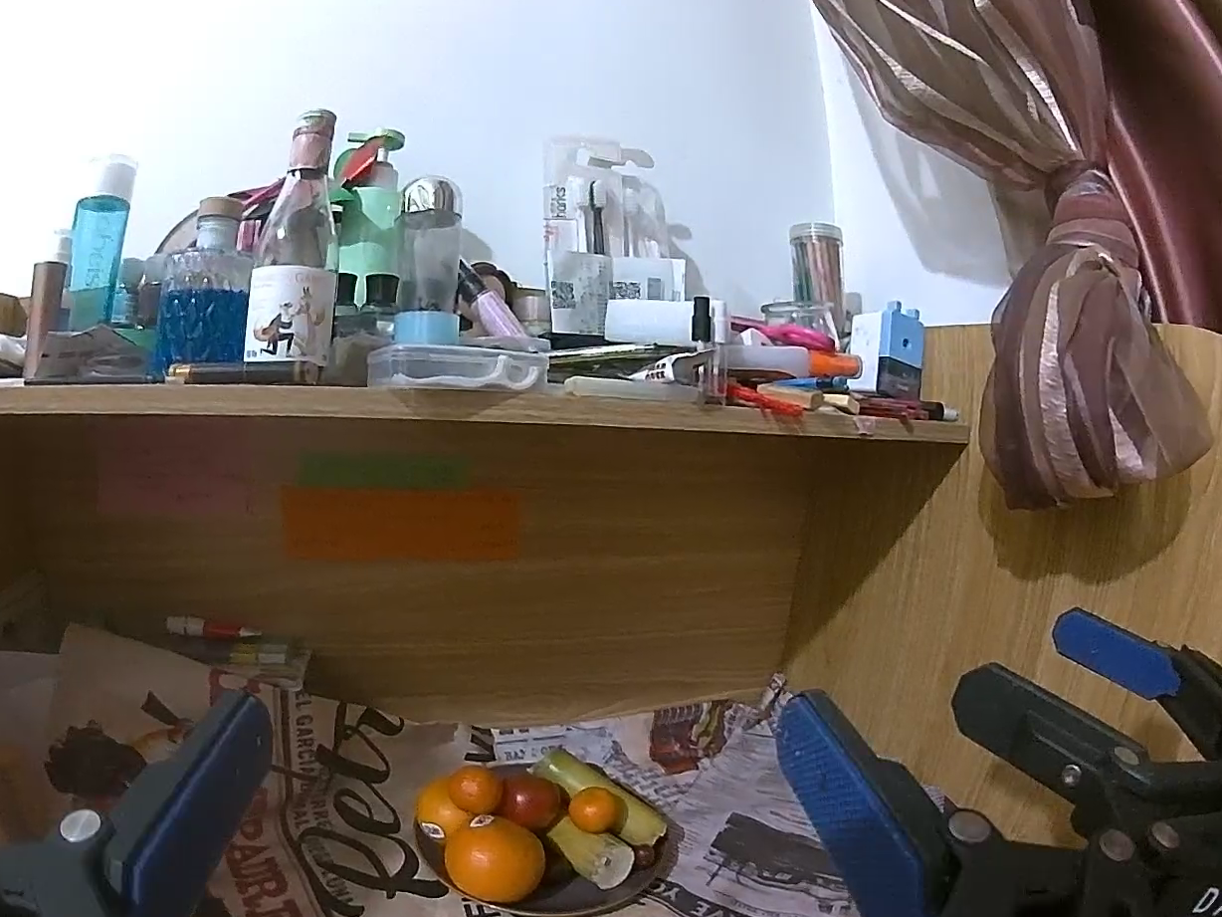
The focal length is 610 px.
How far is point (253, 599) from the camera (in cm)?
49.9
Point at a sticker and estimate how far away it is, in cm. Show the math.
Position in the image: (323, 523)
Opposite edges: (283, 523), (520, 528)
Apparent size = sqrt((520 - 283)**2 + (528 - 523)**2) = 237 px
Physical size ~ 20.8 cm
Distance = focal length * physical size / apparent size = 610 * 20.8 / 237 = 53.5 cm
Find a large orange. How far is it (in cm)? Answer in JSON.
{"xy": [495, 860], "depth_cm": 34.1}
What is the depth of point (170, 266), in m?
0.296
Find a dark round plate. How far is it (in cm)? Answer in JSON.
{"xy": [566, 896], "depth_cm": 36.5}
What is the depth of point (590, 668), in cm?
58.9
